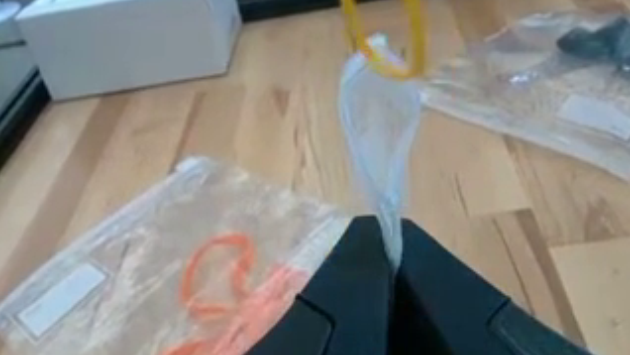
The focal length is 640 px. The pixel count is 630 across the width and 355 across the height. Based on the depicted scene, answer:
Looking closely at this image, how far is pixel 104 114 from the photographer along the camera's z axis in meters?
0.520

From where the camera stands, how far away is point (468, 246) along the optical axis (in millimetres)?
328

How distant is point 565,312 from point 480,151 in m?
0.126

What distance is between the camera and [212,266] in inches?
13.87

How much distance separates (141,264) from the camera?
0.366 m

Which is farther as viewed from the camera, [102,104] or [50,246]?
[102,104]

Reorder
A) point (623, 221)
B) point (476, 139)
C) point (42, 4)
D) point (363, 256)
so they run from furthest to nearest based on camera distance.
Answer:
1. point (42, 4)
2. point (476, 139)
3. point (623, 221)
4. point (363, 256)

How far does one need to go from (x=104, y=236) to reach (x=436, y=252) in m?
0.336

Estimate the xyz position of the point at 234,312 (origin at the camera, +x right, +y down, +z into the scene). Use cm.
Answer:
(-3.9, 6.6, 32.2)

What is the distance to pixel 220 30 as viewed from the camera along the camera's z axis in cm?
52.7

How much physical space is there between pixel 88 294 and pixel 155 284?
0.126 feet

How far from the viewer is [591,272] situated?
299mm

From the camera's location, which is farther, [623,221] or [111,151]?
[111,151]

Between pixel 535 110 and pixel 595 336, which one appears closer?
pixel 595 336

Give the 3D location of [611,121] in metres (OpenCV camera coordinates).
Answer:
(0.173, -0.032, 0.369)

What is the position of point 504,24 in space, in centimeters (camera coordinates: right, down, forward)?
(15.3, -12.4, 51.0)

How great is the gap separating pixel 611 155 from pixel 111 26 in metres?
0.378

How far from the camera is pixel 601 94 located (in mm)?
391

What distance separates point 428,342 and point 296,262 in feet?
0.883

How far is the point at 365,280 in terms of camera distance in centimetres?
8.0

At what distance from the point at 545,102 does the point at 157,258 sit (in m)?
0.256

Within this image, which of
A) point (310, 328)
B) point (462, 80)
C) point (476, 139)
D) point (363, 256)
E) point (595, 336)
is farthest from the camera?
point (462, 80)

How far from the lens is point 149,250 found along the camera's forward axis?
0.374 meters
